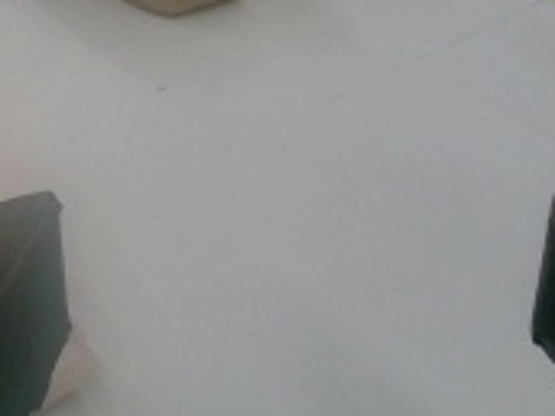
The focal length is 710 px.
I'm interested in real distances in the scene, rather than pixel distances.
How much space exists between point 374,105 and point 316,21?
0.065 meters

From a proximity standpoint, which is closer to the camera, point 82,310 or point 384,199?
point 82,310

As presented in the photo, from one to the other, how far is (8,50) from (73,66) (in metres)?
0.023

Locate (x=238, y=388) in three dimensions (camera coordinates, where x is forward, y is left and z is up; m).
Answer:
(0.161, 0.009, -0.041)

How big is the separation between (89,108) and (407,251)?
10.9 cm

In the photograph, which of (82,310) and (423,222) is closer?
(82,310)

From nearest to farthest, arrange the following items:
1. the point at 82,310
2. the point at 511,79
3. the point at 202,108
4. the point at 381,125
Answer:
the point at 82,310
the point at 202,108
the point at 381,125
the point at 511,79

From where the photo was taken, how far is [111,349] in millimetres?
159

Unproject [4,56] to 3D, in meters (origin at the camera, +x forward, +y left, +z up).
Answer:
(0.234, 0.092, 0.051)

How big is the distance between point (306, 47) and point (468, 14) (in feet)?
0.375

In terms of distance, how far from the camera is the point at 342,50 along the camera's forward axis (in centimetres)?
30.0

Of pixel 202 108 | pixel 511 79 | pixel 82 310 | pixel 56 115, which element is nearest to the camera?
pixel 82 310

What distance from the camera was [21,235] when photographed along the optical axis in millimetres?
84

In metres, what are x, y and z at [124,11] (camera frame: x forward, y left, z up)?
(0.279, 0.061, 0.078)

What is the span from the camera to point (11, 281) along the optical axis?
0.251 feet

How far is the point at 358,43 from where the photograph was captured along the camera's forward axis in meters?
0.307

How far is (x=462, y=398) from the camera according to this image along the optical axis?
0.175 meters

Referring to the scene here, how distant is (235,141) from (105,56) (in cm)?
6.0

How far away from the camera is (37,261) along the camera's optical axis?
0.084m

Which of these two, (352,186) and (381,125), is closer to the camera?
(352,186)

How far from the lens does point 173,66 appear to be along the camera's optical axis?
256 millimetres

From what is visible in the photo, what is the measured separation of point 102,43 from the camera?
0.838 feet

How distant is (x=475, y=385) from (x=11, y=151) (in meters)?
0.142
